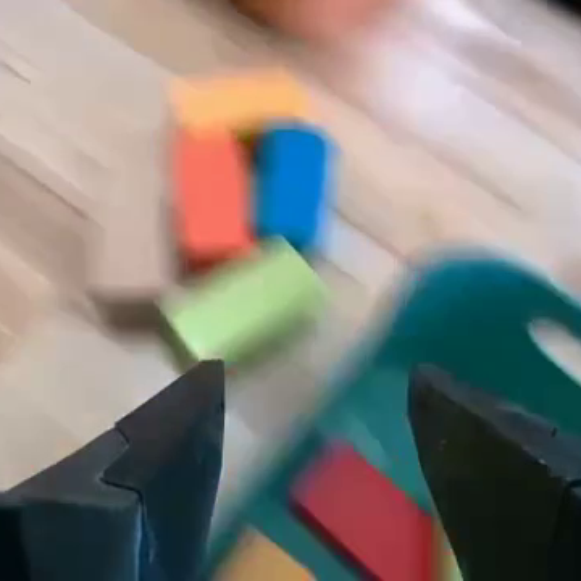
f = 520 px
**The red block seen at [354, 507] or the orange block seen at [210, 163] — which is the hand nearer to?**
The red block

**What is the current distance between the fingertips and the teal plastic tray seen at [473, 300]? In cm, please.**
About 9.9 cm

